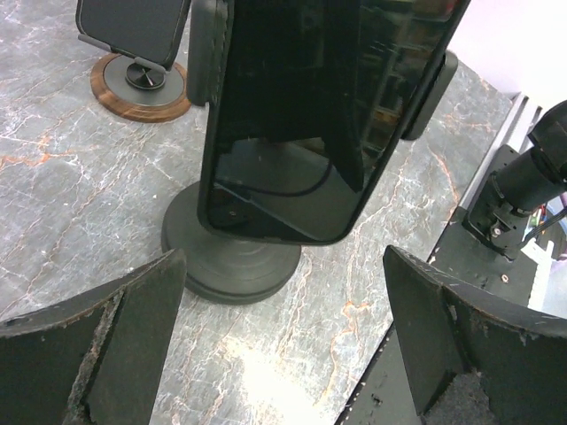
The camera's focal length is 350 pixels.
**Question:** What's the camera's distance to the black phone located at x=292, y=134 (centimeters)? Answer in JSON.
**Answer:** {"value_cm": 13.5}

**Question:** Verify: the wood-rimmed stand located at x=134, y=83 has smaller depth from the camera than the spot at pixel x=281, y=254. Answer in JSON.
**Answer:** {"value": false}

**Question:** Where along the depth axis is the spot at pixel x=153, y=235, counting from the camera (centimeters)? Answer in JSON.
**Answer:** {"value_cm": 26.7}

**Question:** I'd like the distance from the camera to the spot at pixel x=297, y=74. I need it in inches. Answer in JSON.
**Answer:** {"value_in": 4.7}

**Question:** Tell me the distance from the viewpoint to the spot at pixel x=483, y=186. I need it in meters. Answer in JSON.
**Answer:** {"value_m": 0.427}

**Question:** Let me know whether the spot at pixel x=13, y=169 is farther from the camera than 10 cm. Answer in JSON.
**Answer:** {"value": true}

